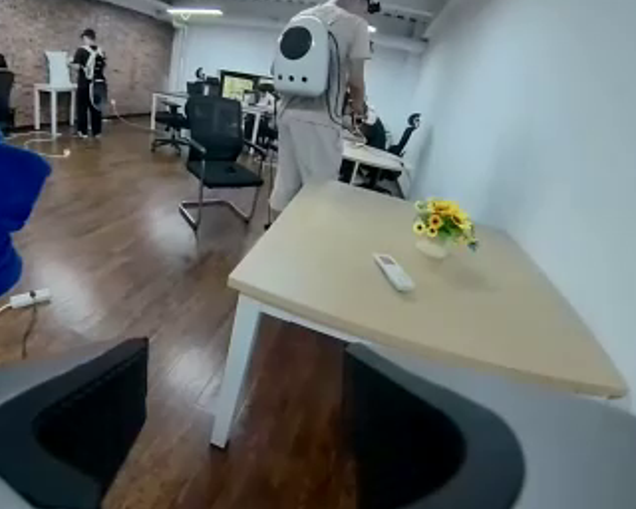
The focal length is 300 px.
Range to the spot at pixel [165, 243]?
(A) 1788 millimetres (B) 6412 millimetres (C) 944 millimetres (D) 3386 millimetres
A

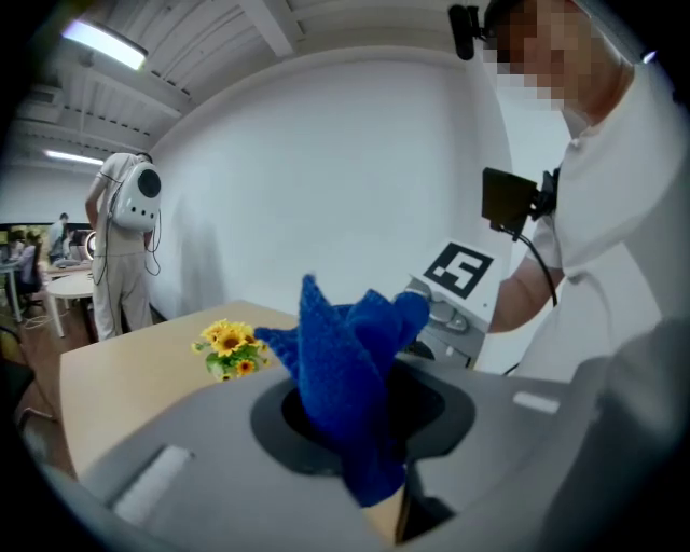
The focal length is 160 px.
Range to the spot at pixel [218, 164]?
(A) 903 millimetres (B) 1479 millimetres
A

